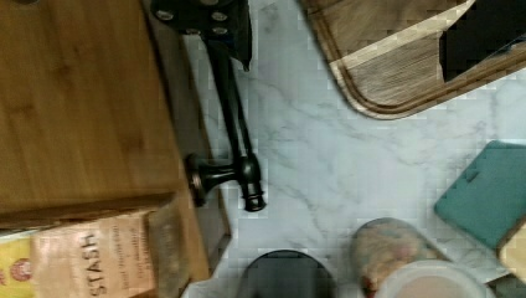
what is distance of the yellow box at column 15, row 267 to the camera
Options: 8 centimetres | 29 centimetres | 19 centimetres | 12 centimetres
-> 29 centimetres
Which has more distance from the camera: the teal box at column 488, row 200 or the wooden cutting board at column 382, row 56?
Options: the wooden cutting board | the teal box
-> the wooden cutting board
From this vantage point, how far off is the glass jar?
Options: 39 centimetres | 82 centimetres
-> 39 centimetres
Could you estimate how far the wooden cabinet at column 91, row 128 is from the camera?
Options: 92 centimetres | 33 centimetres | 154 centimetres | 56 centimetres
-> 33 centimetres
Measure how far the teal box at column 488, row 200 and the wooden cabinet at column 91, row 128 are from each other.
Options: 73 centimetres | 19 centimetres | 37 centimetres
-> 37 centimetres
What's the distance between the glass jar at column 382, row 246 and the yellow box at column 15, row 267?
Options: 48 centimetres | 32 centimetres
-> 32 centimetres
